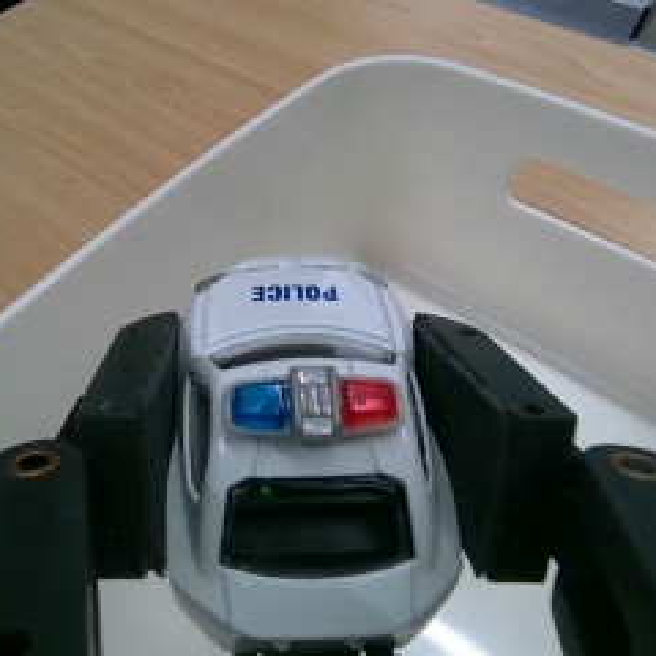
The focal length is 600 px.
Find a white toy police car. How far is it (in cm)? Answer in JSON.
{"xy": [312, 526], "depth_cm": 7.8}
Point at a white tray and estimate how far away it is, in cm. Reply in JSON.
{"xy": [359, 176], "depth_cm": 23.4}
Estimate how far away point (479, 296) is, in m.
0.244
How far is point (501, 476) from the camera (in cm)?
7.4
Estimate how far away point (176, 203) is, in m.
0.171
